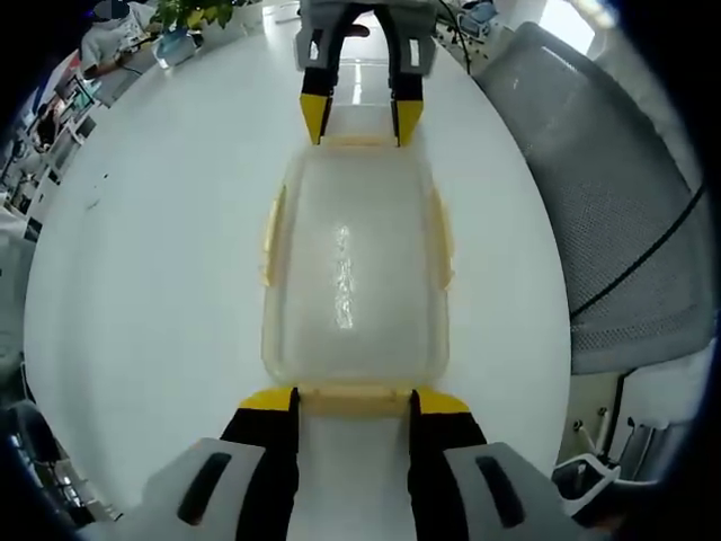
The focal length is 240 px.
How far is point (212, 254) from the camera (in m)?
0.150
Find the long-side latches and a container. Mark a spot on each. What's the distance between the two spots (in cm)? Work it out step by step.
Long-side latches: pixel (274, 231), depth ≈ 15.2 cm
Container: pixel (349, 276), depth ≈ 14.6 cm
Gap across the image ≈ 6.0 cm
Depth gap = 15.2 - 14.6 = 0.6 cm
Distance = √(gap across the image² + depth gap²) = √(6.0² + 0.6²) = 6.0 cm
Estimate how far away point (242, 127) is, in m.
0.190
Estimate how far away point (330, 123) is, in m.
0.187
